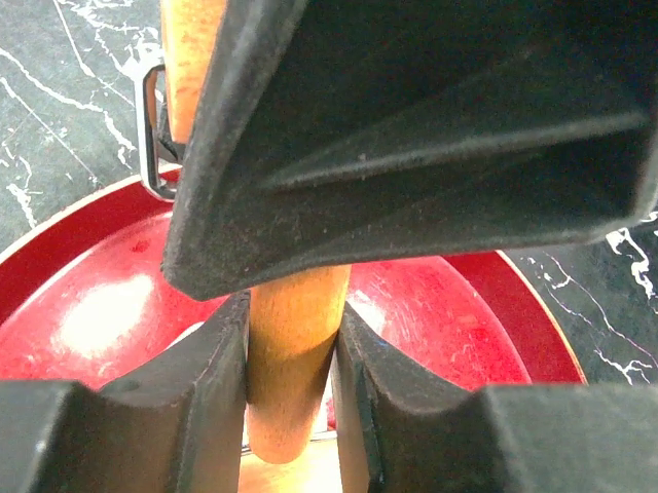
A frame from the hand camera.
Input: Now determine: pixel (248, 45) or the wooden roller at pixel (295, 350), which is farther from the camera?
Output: The wooden roller at pixel (295, 350).
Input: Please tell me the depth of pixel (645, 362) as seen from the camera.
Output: Approximately 28.6 cm.
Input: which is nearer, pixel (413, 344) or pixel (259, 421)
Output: Pixel (259, 421).
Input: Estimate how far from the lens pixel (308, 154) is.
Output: Approximately 6.3 cm.
